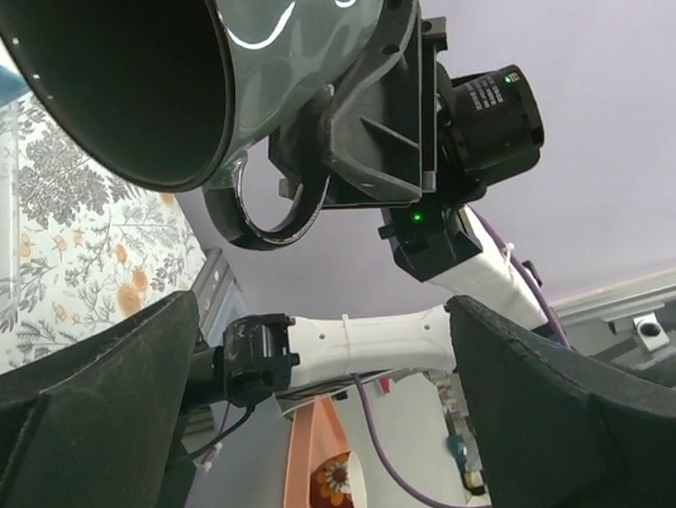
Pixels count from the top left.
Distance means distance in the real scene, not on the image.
Q: Distance from pixel x=85, y=158 to pixel x=265, y=117?
A: 495 millimeters.
Q: Can you measure pixel x=406, y=311 to pixel x=244, y=309?
A: 286 millimeters.
Q: If I'm looking through this camera, how far away is pixel x=265, y=117?
A: 125 millimeters.
